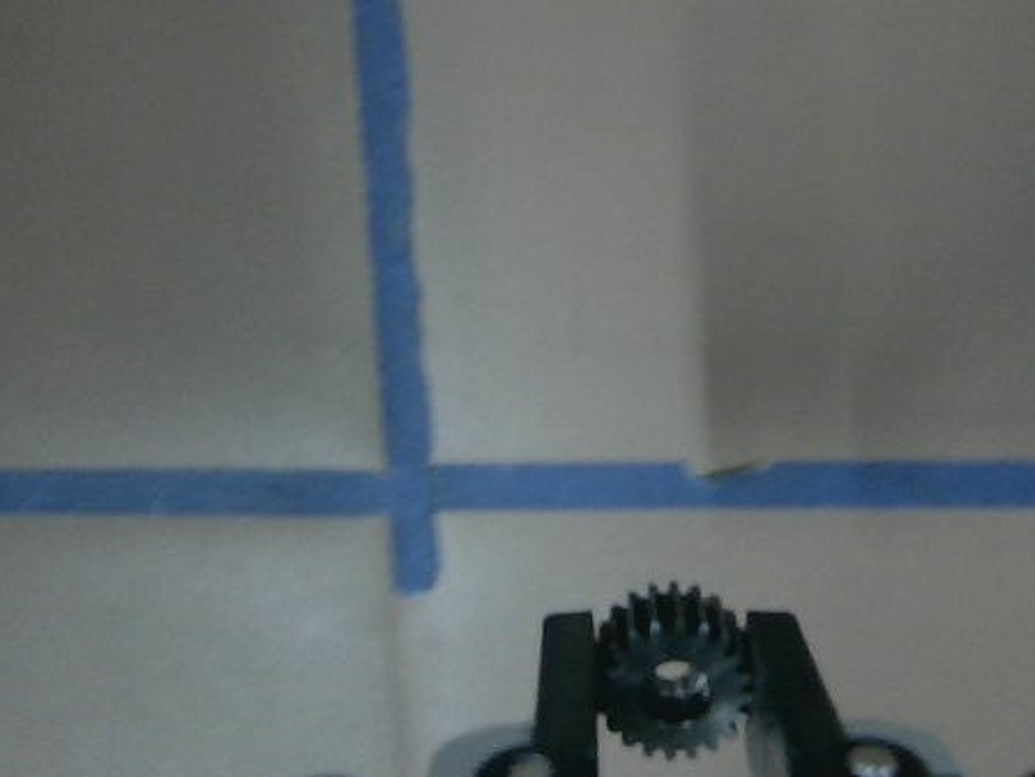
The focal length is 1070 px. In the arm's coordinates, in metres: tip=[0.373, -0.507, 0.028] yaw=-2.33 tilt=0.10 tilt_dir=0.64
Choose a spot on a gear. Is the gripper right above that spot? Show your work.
Gear: pixel (674, 692)
Going straight down, the gripper lands at: (669, 681)
Offset right in the image ≈ 0.001 m
Offset up in the image ≈ 0.005 m
Image right, in the arm's axes = (cos(yaw), sin(yaw)) = (cos(-2.33), sin(-2.33)) = (-0.688, -0.725)
Image up, in the arm's axes = (-sin(yaw), cos(yaw)) = (0.725, -0.688)
Move = offset right × image right + offset up × image up = 0.001 × (-0.688, -0.725) + 0.005 × (0.725, -0.688) = (0.003, -0.004) m
Target = tip + move = (0.373, -0.507) + (0.003, -0.004) = (0.376, -0.511) m
Length of the move = √(0.003² + (-0.004)²) = 0.005 m
Lined up (within 0.02 m)? 0.005 < 0.02, so yes
